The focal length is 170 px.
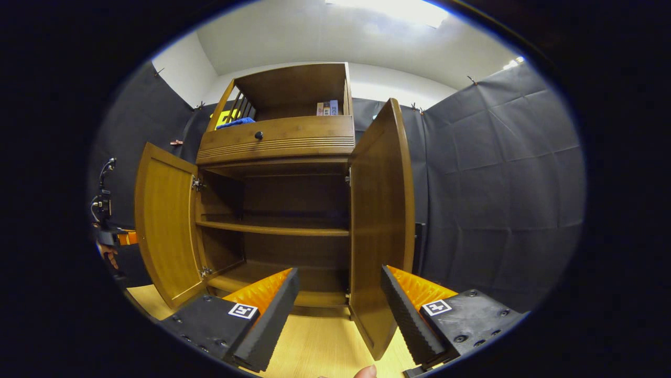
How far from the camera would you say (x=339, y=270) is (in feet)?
2.49

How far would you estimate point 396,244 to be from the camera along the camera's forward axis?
0.588 ft

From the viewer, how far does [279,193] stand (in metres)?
0.81

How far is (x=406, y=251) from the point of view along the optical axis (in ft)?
0.51

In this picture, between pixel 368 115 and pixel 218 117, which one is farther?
pixel 368 115

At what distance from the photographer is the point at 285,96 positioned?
807 millimetres

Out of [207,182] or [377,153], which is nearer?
[377,153]

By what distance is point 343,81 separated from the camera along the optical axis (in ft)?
2.27

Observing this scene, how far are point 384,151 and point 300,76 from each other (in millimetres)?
781

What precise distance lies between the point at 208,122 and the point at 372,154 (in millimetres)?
1362

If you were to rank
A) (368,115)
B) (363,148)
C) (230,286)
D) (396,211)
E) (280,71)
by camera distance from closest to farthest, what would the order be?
(396,211), (363,148), (230,286), (280,71), (368,115)

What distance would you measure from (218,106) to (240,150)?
0.36 m

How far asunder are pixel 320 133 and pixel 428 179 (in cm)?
94.0

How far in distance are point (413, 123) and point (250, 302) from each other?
4.772 feet

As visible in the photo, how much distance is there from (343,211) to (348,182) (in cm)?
36.3

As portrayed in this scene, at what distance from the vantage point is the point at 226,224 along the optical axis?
0.49 m

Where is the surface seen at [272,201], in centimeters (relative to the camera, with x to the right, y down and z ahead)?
(-32.5, 4.7, 80.1)

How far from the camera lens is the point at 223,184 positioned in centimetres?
63.3

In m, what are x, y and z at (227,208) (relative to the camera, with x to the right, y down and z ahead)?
(-0.505, 0.079, 0.659)

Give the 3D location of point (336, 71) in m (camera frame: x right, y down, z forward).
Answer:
(0.000, -0.671, 0.614)

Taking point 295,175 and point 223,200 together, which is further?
point 295,175

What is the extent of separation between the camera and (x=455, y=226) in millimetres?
805

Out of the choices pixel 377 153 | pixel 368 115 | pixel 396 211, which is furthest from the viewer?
pixel 368 115
